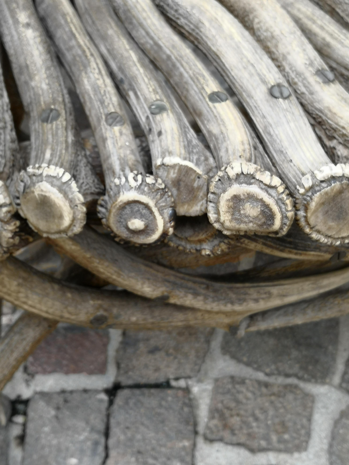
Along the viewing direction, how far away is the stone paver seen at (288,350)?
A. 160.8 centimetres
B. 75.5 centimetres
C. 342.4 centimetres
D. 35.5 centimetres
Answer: B
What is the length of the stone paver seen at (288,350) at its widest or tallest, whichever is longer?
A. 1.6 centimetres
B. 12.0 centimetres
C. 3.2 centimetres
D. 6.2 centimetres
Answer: B
